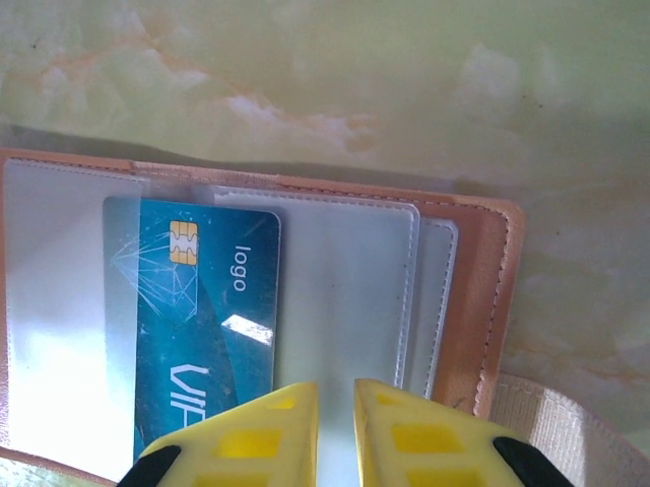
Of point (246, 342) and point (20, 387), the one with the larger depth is point (20, 387).
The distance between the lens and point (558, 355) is 93 millimeters.
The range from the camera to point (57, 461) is 138 millimeters.
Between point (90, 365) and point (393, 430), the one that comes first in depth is point (393, 430).
